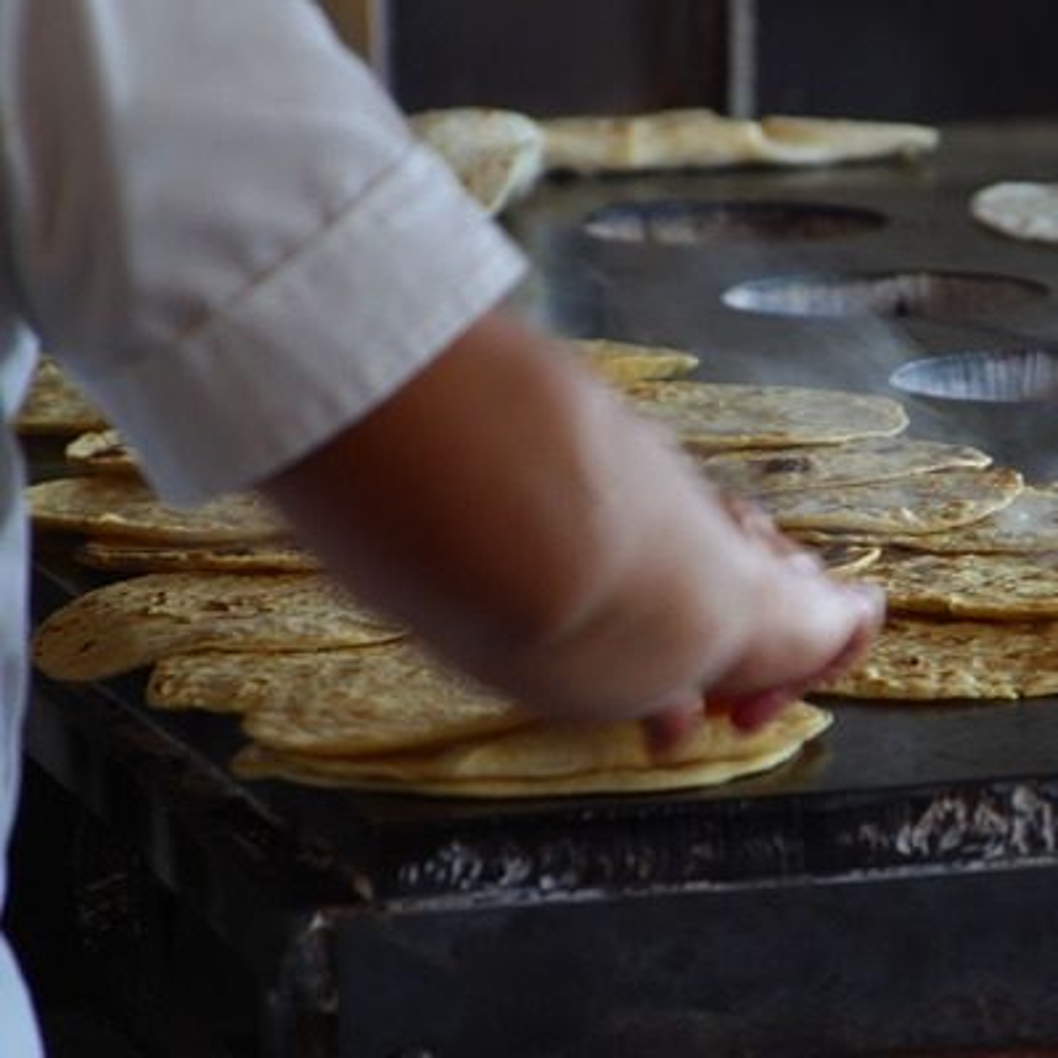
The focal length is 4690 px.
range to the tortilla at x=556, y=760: 1142 millimeters.
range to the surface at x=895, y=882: 1141 millimeters.
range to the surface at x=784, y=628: 1035 millimeters.
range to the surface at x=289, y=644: 1279 millimeters.
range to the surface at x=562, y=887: 1126 millimeters.
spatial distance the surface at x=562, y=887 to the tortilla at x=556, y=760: 34 millimeters.
